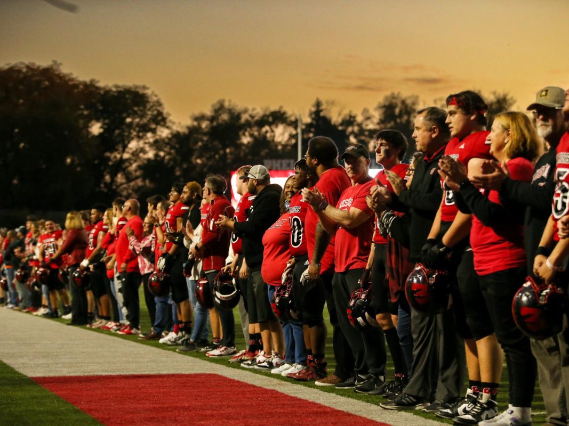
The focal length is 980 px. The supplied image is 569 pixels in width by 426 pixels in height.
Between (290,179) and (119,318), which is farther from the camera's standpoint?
(119,318)

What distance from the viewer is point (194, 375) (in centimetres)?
951

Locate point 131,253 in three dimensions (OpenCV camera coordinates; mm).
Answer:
(-2317, 620, 14926)

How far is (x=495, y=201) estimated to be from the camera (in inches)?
243

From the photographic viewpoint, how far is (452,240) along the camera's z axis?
6.62m

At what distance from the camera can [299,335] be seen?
9604 millimetres

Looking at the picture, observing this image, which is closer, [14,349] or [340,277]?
[340,277]

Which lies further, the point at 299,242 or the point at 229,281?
the point at 229,281

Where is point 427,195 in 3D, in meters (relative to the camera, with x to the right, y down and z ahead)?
(1.02, -0.12, 7.00)

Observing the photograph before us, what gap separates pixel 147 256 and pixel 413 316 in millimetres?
7842

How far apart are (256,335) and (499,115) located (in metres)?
5.15

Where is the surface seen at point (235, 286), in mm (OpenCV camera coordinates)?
(-556, 837, 11142)

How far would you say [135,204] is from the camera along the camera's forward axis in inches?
617

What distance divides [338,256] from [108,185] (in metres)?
66.4

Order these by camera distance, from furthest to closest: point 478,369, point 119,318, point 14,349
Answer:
point 119,318
point 14,349
point 478,369

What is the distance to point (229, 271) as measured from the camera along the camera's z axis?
11235mm

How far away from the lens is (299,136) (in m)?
41.7

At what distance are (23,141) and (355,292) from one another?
59.8 m

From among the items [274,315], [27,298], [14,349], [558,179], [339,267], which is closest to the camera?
[558,179]

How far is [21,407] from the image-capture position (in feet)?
24.8

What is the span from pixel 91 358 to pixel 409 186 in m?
5.18

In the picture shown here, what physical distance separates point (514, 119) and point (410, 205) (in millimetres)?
1096

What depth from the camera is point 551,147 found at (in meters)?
6.19
